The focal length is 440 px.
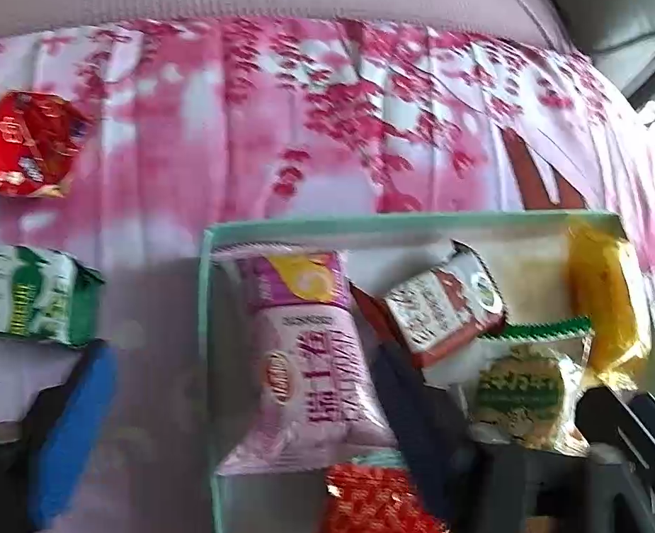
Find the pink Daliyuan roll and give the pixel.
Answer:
(310, 357)

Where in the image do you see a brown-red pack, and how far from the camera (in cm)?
(445, 311), 20.2 cm

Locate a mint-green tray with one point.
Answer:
(214, 350)

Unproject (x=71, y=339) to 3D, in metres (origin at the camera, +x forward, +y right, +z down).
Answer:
(0.157, -0.104, 0.032)

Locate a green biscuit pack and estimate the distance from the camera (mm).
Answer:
(20,304), 147 mm

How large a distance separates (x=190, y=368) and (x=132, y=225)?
77 millimetres

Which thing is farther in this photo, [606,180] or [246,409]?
[606,180]

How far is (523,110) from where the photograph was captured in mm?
329

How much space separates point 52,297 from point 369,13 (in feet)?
1.06

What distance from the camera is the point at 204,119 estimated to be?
23.3cm

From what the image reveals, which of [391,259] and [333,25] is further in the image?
[333,25]

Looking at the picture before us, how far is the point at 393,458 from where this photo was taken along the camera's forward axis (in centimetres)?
16.4

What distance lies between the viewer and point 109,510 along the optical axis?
0.15 metres

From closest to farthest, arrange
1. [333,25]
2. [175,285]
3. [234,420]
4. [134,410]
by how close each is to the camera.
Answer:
[234,420] → [134,410] → [175,285] → [333,25]

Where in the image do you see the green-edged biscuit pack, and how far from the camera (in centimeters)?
(522, 385), 19.0 centimeters

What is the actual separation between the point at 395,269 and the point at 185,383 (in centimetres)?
11.9

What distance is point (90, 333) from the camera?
0.17 meters

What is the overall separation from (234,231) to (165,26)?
0.611 feet

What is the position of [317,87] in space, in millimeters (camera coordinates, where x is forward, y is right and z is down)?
(271, -3, -117)

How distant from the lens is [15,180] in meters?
0.15

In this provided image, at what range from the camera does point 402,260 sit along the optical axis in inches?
9.06

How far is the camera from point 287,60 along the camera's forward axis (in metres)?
0.27
